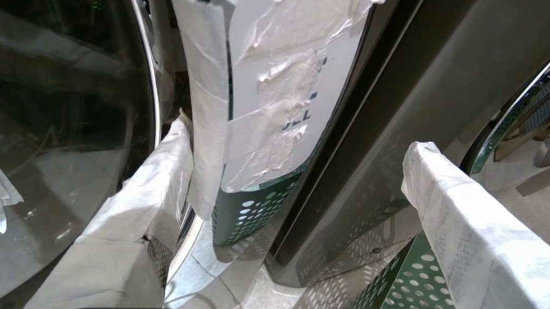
d(pixel (395,140), pixel (302,266)) (mm):
320
d(pixel (425,125), pixel (319,184)) (mm):
115
d(pixel (547,17), pixel (510,52)) (mm):
25
depth at pixel (510,52) (mm):
224
